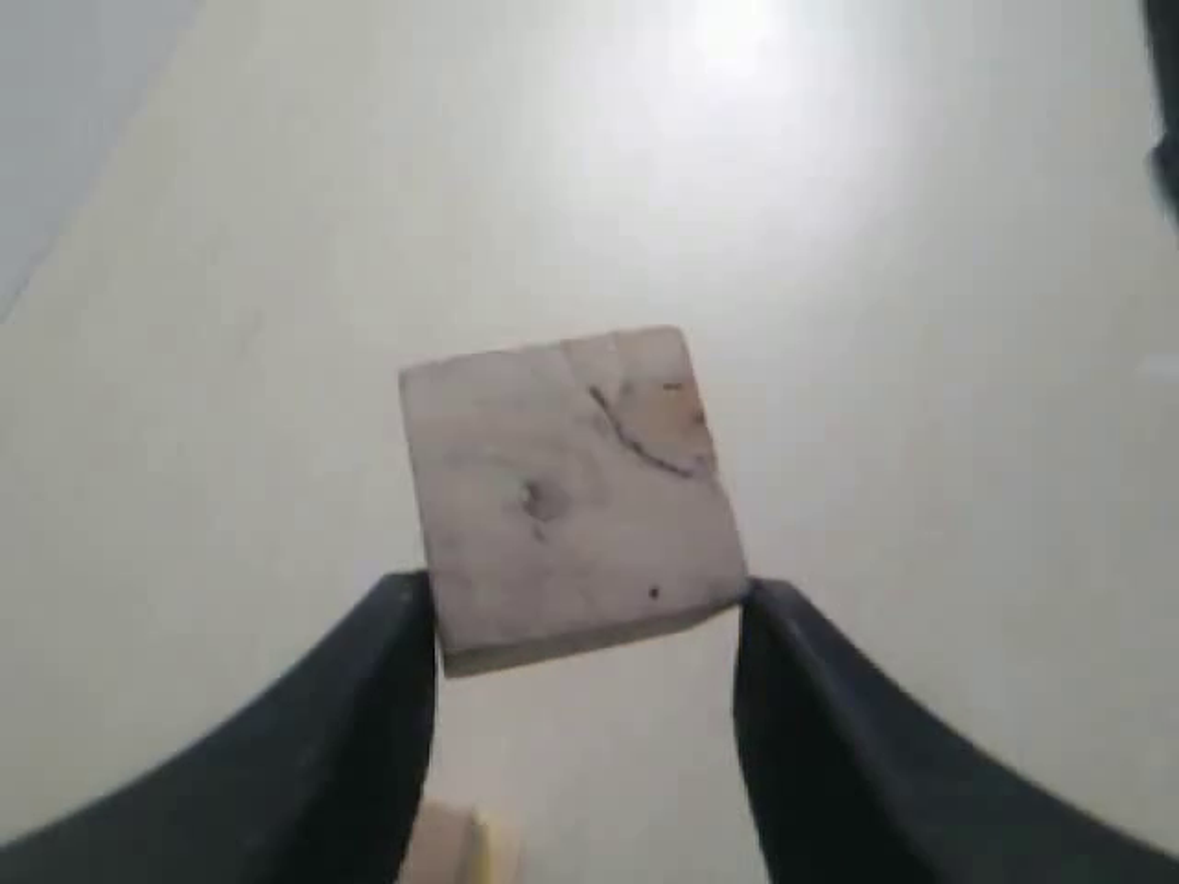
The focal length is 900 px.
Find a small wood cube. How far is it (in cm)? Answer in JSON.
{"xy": [579, 525], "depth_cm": 11.4}
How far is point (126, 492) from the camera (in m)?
0.460
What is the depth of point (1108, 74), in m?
0.650
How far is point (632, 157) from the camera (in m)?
0.594
